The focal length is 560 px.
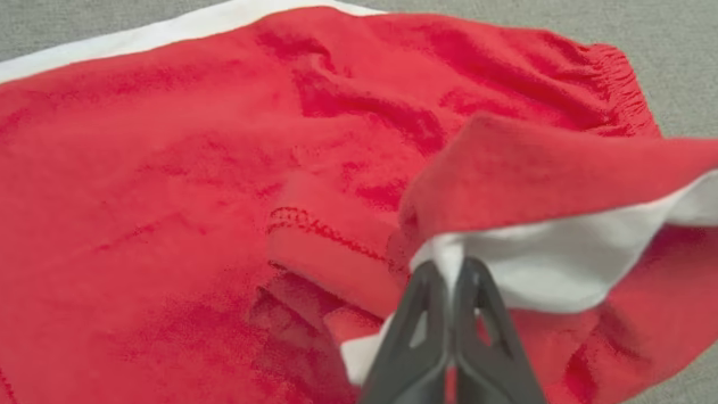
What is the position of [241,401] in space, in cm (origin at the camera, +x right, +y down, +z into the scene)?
(-3.6, 6.2, 17.4)

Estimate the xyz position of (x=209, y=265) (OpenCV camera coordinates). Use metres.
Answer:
(-0.048, 0.021, 0.188)

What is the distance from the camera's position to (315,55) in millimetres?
231

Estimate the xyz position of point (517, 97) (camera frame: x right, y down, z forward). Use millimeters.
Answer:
(69, -46, 240)

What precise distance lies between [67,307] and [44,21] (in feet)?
0.393

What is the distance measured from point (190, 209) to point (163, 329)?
0.135 ft

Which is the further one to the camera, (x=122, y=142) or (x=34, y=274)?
(x=122, y=142)

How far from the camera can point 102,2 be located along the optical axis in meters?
0.242

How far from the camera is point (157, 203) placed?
0.643 feet

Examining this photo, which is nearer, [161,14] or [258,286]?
[258,286]

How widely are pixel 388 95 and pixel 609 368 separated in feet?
0.430

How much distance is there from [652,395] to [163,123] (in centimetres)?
21.1

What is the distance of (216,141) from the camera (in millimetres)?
205

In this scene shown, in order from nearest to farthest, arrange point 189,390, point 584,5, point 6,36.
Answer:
point 189,390, point 6,36, point 584,5

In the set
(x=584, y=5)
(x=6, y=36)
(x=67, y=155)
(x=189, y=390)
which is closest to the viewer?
(x=189, y=390)

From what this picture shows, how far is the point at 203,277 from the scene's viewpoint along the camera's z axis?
0.187m

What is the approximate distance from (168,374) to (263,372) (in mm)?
28

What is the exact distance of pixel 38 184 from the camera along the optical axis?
19.4cm

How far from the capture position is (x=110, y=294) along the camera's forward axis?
18.1 centimetres

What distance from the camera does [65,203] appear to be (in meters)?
0.193

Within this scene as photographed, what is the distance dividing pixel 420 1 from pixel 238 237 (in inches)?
6.10

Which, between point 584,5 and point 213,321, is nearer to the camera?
point 213,321

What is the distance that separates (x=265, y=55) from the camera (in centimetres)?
23.2
